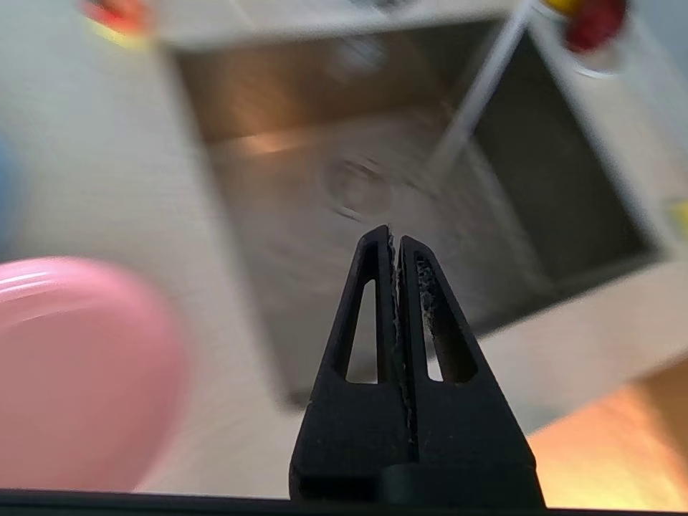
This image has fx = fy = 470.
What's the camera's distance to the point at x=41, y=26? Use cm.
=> 45.8
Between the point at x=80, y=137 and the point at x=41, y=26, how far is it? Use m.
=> 0.132
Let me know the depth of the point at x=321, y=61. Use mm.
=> 594
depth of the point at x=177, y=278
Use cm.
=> 40.6
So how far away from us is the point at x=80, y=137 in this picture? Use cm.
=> 43.0
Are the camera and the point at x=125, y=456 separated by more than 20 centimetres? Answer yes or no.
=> Yes.
